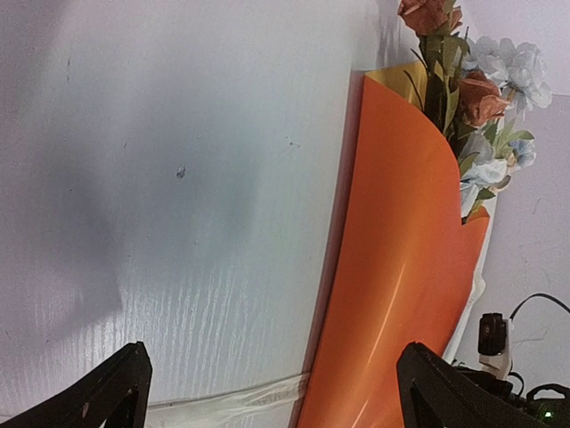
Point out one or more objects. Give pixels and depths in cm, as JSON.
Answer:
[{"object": "blossoms", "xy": [481, 89], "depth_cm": 16.3}]

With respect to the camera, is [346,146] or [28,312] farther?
[346,146]

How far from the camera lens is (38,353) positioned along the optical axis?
8.5 cm

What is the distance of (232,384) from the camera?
0.508 feet

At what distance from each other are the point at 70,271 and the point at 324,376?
17.0cm

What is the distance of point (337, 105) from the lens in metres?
0.175

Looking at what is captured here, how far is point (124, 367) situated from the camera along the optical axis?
7.6cm

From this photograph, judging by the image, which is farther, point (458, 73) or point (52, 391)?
point (458, 73)

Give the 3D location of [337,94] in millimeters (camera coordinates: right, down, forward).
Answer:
(36, -69, 173)

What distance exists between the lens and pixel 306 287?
0.182 m

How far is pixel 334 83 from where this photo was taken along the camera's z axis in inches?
6.69

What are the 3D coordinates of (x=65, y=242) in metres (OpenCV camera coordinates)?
(-0.077, 0.013, 0.092)

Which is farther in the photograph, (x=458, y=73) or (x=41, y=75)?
(x=458, y=73)

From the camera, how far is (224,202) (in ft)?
0.442

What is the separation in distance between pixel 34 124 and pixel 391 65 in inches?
9.18

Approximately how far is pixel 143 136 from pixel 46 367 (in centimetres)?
10.4

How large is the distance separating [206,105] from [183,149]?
0.070ft

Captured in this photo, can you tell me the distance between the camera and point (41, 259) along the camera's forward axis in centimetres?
8.6
